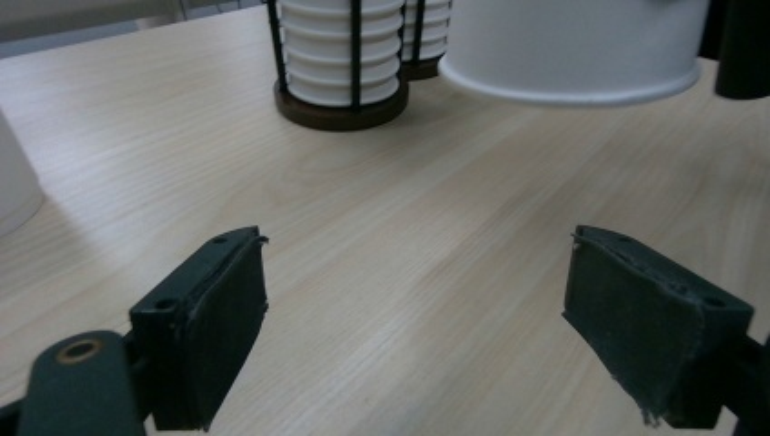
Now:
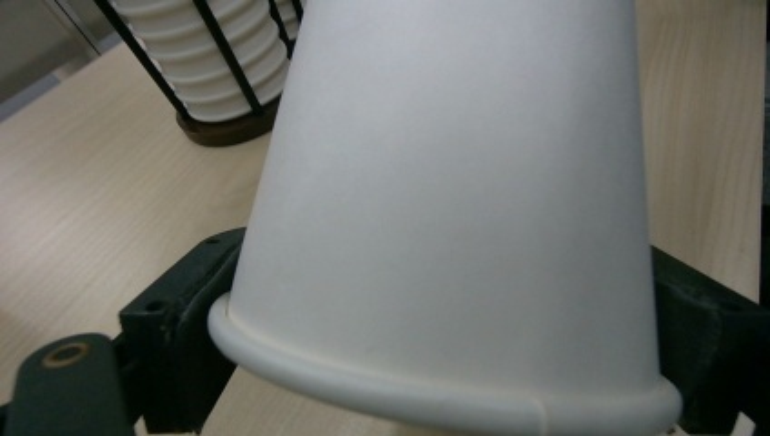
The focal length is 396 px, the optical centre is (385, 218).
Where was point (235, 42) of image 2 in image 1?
[365, 40]
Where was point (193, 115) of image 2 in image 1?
[292, 90]
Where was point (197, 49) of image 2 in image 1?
[329, 33]
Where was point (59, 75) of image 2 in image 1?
[140, 24]
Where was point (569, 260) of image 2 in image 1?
out of view
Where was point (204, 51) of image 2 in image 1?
[335, 37]
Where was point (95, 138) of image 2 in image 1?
[184, 81]
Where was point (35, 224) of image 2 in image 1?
[106, 134]
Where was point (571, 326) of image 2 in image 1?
out of view
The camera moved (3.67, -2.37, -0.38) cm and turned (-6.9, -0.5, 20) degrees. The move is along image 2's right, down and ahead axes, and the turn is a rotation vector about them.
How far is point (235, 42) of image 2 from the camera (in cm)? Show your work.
In image 1: (365, 40)
Lens distortion: small
Corrected for the turn = (365, 40) rotated by (6.9, 0.5, -20) degrees = (295, -1)
Shift in x = 295 − 235 = 60 px
Pixels from centre = 295 − 385 = -90 px
Depth = (focal length × move right − pixels from centre × move ahead) ÷ shift = (396 × 3.67 − (-90) × (-0.38)) ÷ 60 = (1453.32 − 34.2) ÷ 60 = 1419.12 ÷ 60 = 23.7 cm
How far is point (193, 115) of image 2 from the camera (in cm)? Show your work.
In image 1: (292, 90)
Lens distortion: small
Corrected for the turn = (292, 90) rotated by (6.9, 0.5, -20) degrees = (244, 78)
Shift in x = 244 − 193 = 51 px
Pixels from centre = 244 − 385 = -141 px
Depth = (focal length × move right − pixels from centre × move ahead) ÷ shift = (396 × 3.67 − (-141) × (-0.38)) ÷ 51 = (1453.32 − 53.58) ÷ 51 = 1399.74 ÷ 51 = 27.4 cm
